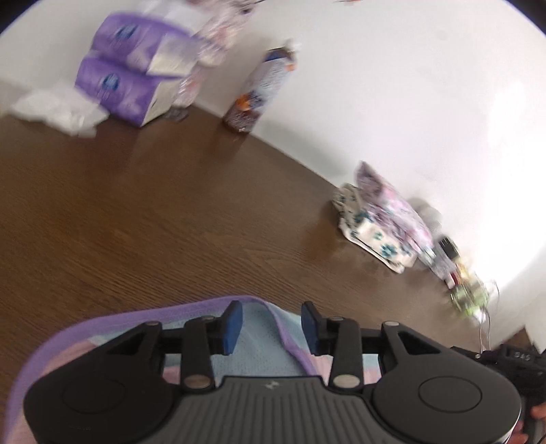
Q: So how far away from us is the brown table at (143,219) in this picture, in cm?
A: 19.6
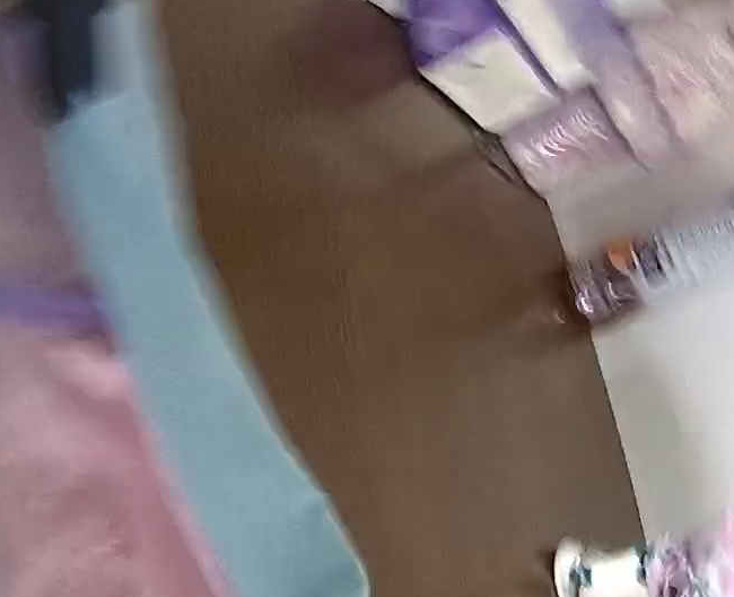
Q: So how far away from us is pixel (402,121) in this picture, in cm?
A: 51.8
